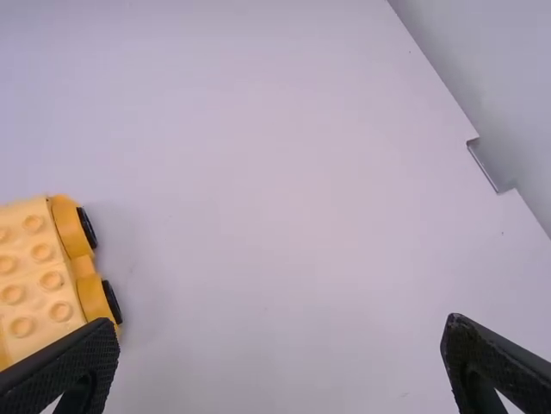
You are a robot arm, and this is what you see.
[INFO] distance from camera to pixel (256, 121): 28.9 centimeters
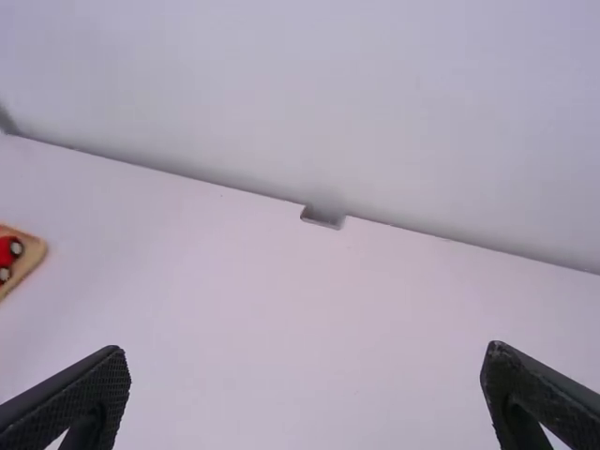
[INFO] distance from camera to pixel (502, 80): 35.2 centimeters
